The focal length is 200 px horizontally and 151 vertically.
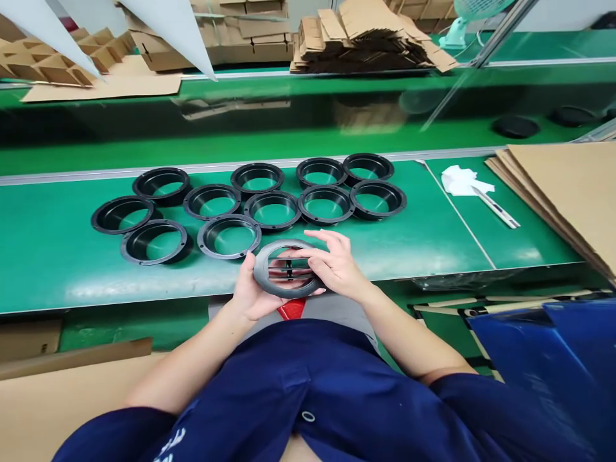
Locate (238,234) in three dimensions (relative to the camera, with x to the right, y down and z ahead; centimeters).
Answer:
(-15.5, 1.2, 44.5)

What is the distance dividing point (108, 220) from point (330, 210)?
1.612ft

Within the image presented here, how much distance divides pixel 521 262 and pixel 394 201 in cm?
33.2

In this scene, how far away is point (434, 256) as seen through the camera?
0.451 metres

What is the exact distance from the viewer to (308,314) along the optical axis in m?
0.620

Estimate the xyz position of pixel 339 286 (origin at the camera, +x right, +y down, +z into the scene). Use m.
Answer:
(0.045, 0.108, 0.306)

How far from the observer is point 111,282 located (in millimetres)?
385

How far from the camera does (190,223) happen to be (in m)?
0.443

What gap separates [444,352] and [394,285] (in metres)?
0.924

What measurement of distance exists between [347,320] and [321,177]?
49.4 cm

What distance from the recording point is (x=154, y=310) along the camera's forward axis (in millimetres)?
1036

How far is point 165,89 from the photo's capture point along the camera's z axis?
707 millimetres

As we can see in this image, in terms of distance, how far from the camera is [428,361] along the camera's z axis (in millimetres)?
296

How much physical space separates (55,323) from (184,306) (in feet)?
2.297

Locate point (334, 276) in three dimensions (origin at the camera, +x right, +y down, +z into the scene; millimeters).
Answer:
(38, 87, 302)

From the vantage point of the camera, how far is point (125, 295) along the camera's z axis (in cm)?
36.7

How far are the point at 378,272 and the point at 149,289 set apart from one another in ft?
1.478

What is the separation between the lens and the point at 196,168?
0.464m
